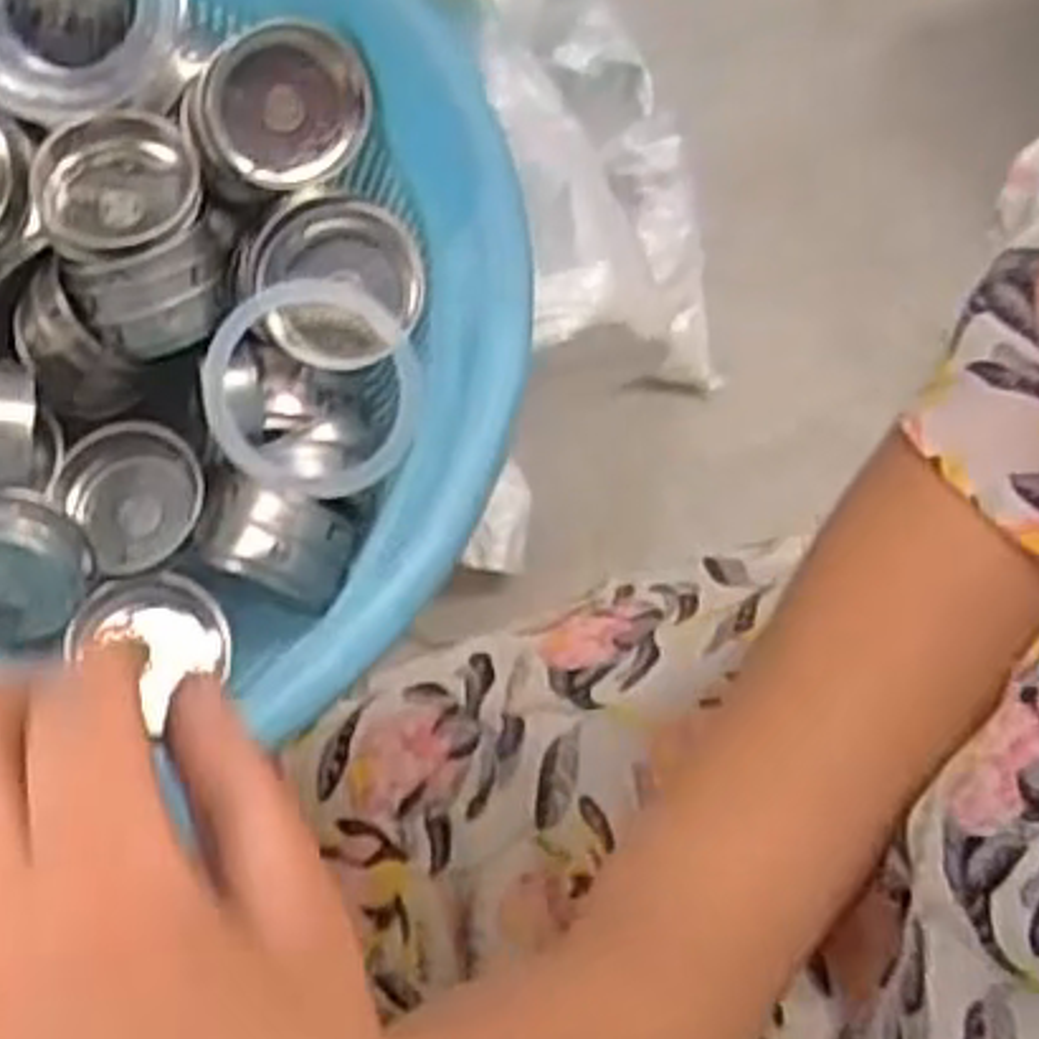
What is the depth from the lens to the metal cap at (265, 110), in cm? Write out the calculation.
Edge pixels: (181, 110), (373, 110)
Actual span across the line of sight: about 5.4 cm
Span in the image = 373 - 181 = 192 px
Focal length: about 1490 px
Depth = focal length * actual span / span in the image = 1490 * 5.4 / 192 = 41.9 cm
